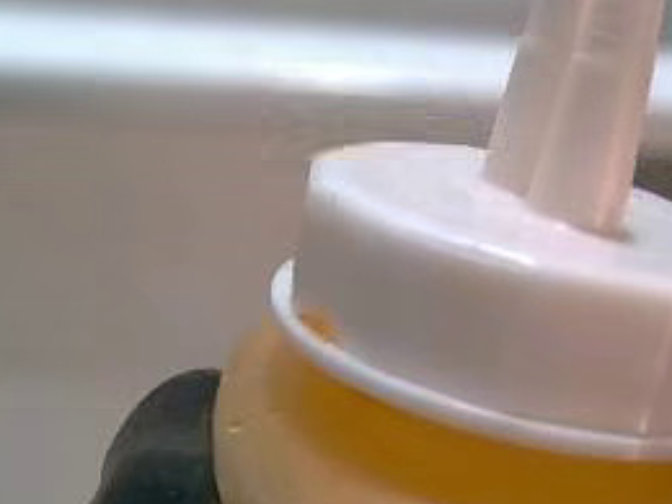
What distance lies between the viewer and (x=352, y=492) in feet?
0.203

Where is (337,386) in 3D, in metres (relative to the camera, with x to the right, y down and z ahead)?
(0.000, 0.008, 0.065)

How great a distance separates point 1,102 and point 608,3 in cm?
13.5

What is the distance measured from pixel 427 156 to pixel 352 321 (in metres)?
0.016

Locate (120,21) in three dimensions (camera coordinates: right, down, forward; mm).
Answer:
(-34, -36, 176)

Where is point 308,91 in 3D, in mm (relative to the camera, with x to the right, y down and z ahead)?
(-4, -26, 180)

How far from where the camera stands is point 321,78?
17.9cm

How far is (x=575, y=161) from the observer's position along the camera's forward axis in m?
0.064

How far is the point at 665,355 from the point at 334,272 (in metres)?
0.020

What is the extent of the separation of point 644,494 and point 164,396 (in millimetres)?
38

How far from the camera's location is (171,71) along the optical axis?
0.177 m

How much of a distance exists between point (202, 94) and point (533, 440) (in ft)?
0.428

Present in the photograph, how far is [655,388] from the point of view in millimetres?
59

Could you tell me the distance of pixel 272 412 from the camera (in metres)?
0.068

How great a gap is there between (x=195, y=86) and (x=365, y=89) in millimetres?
28

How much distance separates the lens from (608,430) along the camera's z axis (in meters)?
0.059

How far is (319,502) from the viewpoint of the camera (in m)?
0.062

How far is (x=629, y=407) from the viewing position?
0.194 ft
